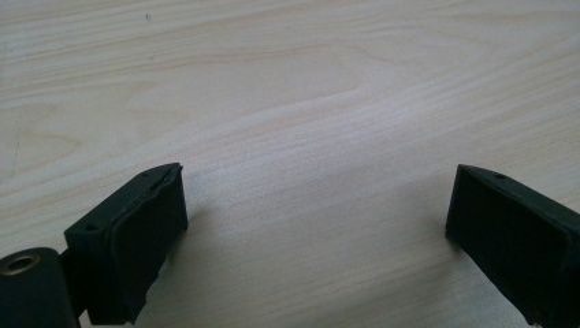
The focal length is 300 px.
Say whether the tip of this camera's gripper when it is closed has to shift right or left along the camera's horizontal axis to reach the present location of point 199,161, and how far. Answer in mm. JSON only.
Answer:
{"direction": "left", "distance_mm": 44}

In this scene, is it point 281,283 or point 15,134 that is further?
point 15,134

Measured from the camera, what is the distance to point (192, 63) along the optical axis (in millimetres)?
133

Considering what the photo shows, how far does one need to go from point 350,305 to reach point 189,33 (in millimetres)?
136

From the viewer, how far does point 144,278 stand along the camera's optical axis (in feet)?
0.22

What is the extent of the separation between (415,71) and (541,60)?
59 mm

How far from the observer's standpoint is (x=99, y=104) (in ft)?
0.40

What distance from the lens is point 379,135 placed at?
0.12 metres

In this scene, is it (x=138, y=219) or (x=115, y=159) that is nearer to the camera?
(x=138, y=219)

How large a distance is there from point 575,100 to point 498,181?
0.293 feet

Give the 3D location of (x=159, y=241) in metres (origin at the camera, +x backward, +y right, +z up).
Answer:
(-0.073, -0.032, -0.019)

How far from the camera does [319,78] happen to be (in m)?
0.13

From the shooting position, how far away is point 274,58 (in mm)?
134

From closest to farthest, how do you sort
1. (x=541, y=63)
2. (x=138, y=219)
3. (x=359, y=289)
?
(x=138, y=219)
(x=359, y=289)
(x=541, y=63)

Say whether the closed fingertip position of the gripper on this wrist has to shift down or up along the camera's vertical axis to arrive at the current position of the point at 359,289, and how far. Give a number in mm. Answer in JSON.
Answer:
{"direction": "down", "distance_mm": 32}

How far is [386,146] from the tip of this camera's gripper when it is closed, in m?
0.03

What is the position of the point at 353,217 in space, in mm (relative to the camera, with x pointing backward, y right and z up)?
(-100, 22, -19)

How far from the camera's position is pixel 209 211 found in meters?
0.10

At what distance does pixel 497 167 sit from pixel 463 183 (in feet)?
0.13

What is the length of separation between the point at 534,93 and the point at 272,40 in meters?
0.12

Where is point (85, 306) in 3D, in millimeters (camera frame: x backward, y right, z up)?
(-61, -42, -30)

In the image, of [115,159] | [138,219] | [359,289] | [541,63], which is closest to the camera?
[138,219]

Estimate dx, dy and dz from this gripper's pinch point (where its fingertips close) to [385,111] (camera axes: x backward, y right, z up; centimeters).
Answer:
(-0.8, 2.9, 2.8)

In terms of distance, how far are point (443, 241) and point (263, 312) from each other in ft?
0.20

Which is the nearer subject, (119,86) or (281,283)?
(281,283)

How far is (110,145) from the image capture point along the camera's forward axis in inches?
4.46

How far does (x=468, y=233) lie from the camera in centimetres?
8.0
